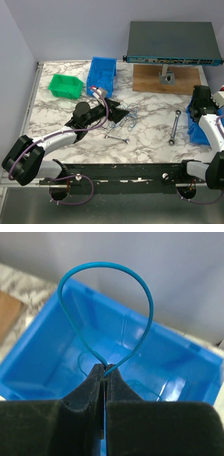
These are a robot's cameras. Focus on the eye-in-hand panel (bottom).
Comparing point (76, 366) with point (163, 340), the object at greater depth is point (76, 366).
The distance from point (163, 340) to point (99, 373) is 118 mm.
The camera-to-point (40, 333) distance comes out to 212 mm.
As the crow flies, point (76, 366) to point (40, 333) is 101 mm.
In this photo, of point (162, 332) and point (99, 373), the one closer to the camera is point (99, 373).
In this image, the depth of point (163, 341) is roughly 215 mm.
